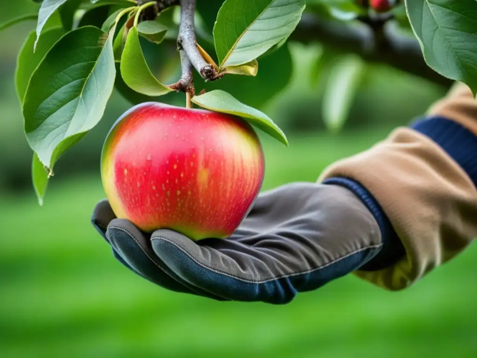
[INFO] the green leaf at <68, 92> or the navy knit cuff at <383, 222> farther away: navy knit cuff
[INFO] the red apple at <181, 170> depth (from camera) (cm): 43.5
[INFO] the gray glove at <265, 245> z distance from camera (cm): 52.0
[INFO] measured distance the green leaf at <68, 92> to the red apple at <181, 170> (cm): 6.4
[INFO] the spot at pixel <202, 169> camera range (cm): 43.6
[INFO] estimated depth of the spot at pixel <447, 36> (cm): 42.8
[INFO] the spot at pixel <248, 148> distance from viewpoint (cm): 44.6
